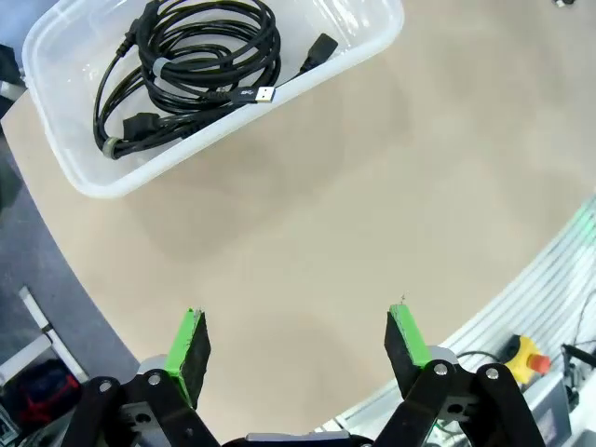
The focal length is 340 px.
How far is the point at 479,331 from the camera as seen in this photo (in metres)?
0.589

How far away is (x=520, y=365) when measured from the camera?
21.32 inches

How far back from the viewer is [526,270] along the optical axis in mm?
592

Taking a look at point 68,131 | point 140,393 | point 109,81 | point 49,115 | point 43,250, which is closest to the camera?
point 140,393

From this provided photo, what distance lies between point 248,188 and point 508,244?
0.365 m

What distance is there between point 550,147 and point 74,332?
65.75 inches

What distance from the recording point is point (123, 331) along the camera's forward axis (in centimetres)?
36.4

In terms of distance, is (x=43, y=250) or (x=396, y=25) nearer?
(x=396, y=25)

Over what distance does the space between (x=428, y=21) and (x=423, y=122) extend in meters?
0.150

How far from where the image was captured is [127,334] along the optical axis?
365 millimetres

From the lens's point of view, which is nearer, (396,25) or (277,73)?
(396,25)

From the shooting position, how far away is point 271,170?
1.205 ft

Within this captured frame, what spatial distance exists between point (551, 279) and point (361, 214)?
0.566m

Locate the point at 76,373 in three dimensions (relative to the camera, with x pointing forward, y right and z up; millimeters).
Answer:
(1183, -982, -645)

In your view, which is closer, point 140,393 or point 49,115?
point 140,393

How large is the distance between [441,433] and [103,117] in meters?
0.725

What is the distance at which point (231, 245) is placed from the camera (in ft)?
1.215

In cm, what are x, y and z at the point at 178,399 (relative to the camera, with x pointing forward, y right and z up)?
(8.6, -3.4, -4.9)

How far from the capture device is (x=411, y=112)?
0.379 m

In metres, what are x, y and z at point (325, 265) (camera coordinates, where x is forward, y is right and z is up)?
(0.385, 0.033, -0.042)

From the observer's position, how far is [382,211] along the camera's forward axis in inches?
15.23

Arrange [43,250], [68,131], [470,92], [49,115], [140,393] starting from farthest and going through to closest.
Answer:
[43,250]
[470,92]
[68,131]
[49,115]
[140,393]

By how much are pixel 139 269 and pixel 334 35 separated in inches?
14.14
